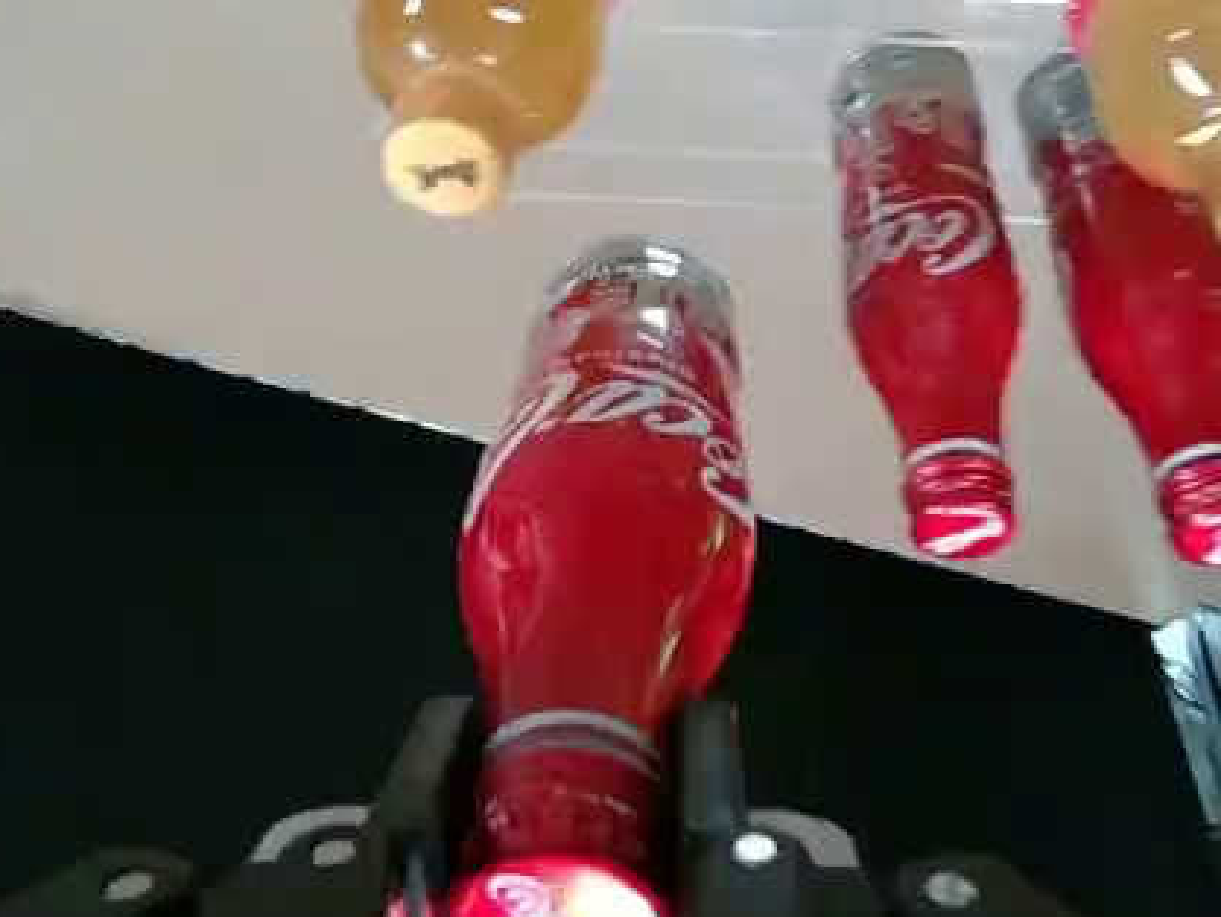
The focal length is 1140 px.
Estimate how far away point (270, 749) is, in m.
0.703
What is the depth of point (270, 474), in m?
0.789
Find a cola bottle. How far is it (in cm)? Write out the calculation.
Position in the image: (609, 527)
Edges: (463, 589), (724, 651)
Size in the image = sqrt((724 - 463)**2 + (651 - 589)**2) = 268 px
Physical size ~ 4.1 cm
Distance from the camera = focal length * physical size / size in the image = 1140 * 4.1 / 268 = 17.4 cm
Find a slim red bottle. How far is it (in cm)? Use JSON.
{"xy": [1146, 270], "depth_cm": 32.2}
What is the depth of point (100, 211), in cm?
69.0
